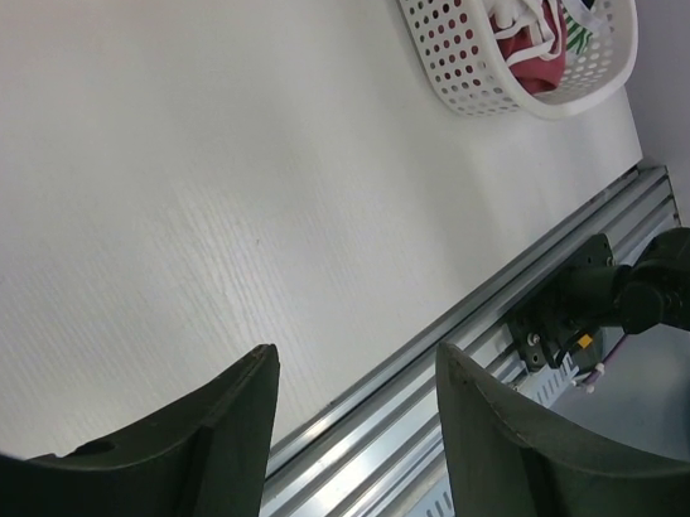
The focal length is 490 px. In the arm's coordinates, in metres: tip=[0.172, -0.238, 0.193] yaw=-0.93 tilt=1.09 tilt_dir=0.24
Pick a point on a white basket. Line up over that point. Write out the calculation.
White basket: at (469, 76)
Going straight down, the gripper lands at: (180, 344)
Offset right in the image: about 0.194 m
Offset up in the image: about 0.201 m
Image right, in the arm's axes = (cos(yaw), sin(yaw)) = (cos(-0.93), sin(-0.93)) = (0.598, -0.802)
Image up, in the arm's axes = (-sin(yaw), cos(yaw)) = (0.802, 0.598)
Move = offset right * image right + offset up * image up = 0.194 * (0.598, -0.802) + 0.201 * (0.802, 0.598) = (0.277, -0.035) m
Target = tip + move = (0.172, -0.238) + (0.277, -0.035) = (0.449, -0.273) m
Length of the move = sqrt(0.277^2 + (-0.035)^2) = 0.279 m
Lined up before moving (within 0.02 m)? 0.279 >= 0.02, so no
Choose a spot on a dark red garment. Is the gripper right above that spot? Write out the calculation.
Dark red garment: at (540, 76)
Going straight down, the gripper lands at: (180, 344)
Offset right in the image: about 0.280 m
Offset up in the image: about 0.227 m
Image right, in the arm's axes = (cos(yaw), sin(yaw)) = (cos(-0.93), sin(-0.93)) = (0.598, -0.802)
Image up, in the arm's axes = (-sin(yaw), cos(yaw)) = (0.802, 0.598)
Move = offset right * image right + offset up * image up = 0.280 * (0.598, -0.802) + 0.227 * (0.802, 0.598) = (0.349, -0.089) m
Target = tip + move = (0.172, -0.238) + (0.349, -0.089) = (0.521, -0.327) m
Length of the move = sqrt(0.349^2 + (-0.089)^2) = 0.360 m
Lined up (within 0.02 m)? 0.360 >= 0.02, so no
